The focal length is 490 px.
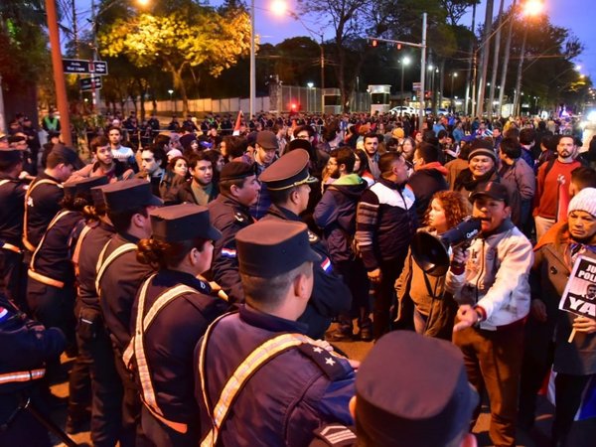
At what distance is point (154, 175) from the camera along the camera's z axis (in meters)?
7.63

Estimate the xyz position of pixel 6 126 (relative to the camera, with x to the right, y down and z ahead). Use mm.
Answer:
(-10142, -3369, 17172)

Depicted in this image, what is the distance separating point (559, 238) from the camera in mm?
3307

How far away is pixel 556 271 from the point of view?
326 centimetres

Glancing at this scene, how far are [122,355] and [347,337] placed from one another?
2.98 meters

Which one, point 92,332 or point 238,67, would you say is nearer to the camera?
point 92,332

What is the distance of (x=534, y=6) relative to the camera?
922 inches

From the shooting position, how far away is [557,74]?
74.6 metres

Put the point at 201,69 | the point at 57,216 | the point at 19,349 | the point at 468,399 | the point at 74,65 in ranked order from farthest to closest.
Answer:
the point at 201,69
the point at 74,65
the point at 57,216
the point at 19,349
the point at 468,399

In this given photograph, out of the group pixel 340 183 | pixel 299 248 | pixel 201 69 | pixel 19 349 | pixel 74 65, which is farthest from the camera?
pixel 201 69

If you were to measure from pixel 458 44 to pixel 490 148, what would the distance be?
5696 centimetres

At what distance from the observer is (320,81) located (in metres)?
57.5

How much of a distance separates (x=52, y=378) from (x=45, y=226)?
4.72 ft

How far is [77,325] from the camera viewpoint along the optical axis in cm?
353

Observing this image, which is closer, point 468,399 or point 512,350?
point 468,399

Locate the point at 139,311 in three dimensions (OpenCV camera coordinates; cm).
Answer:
(-77, 43, 241)

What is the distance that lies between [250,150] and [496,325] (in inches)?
225

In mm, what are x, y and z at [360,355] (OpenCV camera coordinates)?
(642, 1361, 5105)

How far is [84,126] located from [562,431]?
62.4 ft

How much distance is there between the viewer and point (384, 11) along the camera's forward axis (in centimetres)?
4078

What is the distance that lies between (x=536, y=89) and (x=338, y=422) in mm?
76971

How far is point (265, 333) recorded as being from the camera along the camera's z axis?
1.68 m
